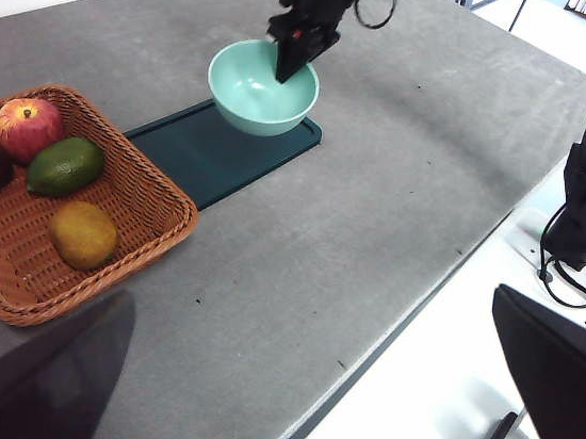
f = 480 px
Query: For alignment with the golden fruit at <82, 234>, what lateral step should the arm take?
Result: 23 centimetres to the left to line up with the golden fruit at <82, 234>.
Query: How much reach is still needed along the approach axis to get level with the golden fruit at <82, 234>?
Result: About 32 centimetres.
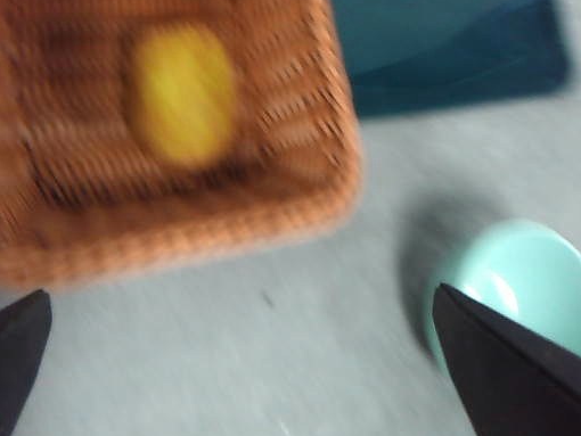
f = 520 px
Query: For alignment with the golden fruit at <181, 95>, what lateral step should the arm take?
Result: 3 centimetres to the left to line up with the golden fruit at <181, 95>.
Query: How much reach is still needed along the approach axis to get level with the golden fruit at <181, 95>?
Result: About 14 centimetres.
